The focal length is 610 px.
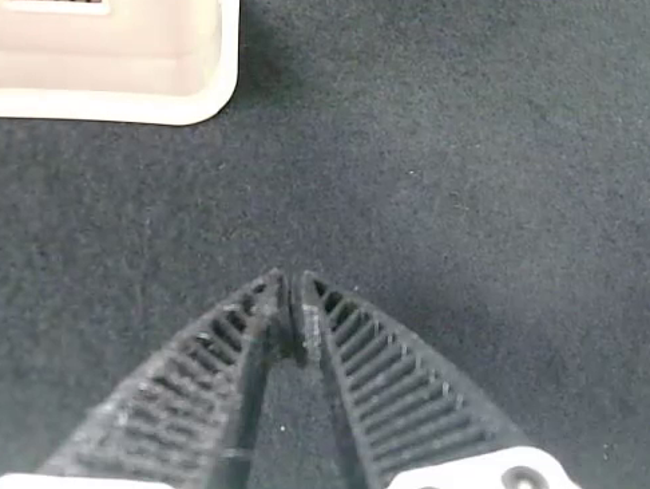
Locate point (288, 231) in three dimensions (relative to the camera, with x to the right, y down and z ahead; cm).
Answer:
(-1.1, -0.4, 17.7)

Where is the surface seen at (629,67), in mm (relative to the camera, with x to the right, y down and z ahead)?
(104, -60, 203)

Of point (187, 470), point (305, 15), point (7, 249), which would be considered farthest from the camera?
point (305, 15)

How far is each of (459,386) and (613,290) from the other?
0.109 meters

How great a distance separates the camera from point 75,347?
16.4cm

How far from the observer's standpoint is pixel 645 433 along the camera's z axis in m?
0.176

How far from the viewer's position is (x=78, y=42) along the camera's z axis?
14.2 cm

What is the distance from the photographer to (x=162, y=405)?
0.094 metres

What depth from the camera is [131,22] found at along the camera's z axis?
136 mm

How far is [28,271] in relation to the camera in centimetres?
16.7

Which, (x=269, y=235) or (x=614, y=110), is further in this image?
(x=614, y=110)

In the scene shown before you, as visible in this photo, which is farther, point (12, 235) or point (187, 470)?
point (12, 235)

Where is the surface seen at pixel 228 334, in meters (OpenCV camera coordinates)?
(-0.018, 0.016, 0.112)

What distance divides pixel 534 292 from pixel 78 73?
0.464 feet

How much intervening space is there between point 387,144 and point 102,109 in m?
0.084

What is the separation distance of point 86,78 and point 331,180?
2.86 inches

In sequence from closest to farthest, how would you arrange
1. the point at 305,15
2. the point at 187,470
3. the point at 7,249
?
1. the point at 187,470
2. the point at 7,249
3. the point at 305,15

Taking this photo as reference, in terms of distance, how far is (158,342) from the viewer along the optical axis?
16.6 centimetres

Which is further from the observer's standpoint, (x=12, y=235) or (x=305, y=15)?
(x=305, y=15)

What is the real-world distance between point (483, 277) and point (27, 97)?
14.0cm

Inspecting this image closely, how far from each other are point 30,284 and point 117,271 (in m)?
0.022

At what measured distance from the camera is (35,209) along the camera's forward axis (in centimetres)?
17.0

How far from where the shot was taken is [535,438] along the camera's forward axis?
17.2cm
